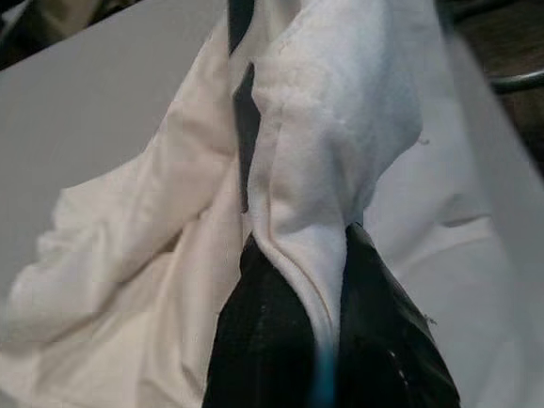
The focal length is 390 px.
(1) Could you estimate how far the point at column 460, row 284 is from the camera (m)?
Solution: Around 0.181 m
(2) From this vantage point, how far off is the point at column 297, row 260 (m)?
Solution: Around 0.061 m
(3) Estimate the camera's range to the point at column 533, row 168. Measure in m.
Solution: Around 0.198 m
